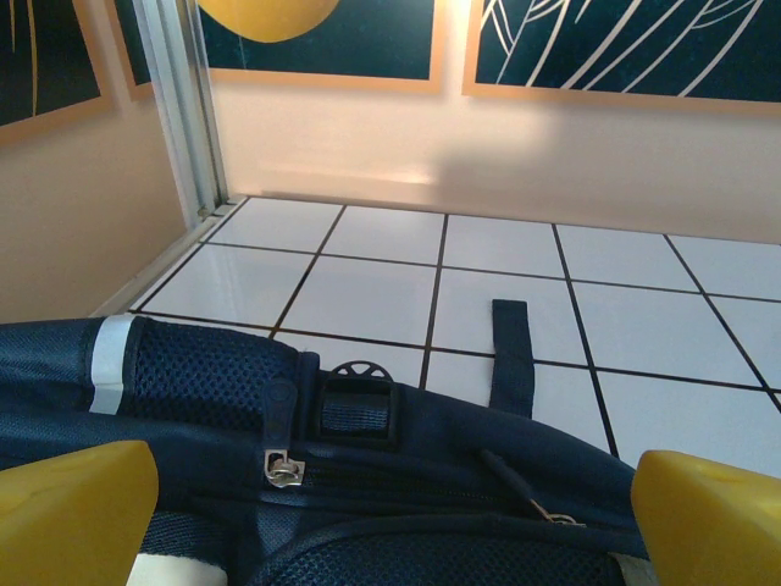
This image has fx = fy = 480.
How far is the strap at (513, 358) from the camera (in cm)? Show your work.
Actual size: about 2.3 cm
Edge pixels: (495, 358), (532, 359)
Size in pixels = sqrt((532 - 495)^2 + (359 - 358)^2) = 37 px
Distance from the camera = focal length * actual size / size in pixels = 480 * 2.3 / 37 = 29.8 cm
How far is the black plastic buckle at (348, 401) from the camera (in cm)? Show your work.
Actual size: about 3.0 cm
Edge pixels: (319, 398), (397, 408)
Size in pixels = sqrt((397 - 319)^2 + (408 - 398)^2) = 79 px
Distance from the camera = focal length * actual size / size in pixels = 480 * 3.0 / 79 = 18.2 cm
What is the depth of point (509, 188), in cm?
47.6
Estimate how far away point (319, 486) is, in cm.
16.5
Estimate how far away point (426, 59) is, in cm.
43.0
